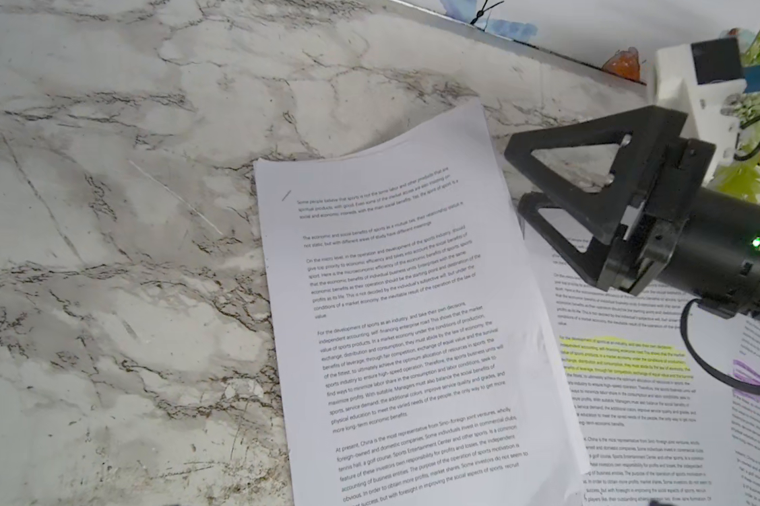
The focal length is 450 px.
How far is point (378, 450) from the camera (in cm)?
34.4
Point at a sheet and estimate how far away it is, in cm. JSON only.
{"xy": [429, 416], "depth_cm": 36.3}
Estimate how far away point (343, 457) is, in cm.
33.6
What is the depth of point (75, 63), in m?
0.377
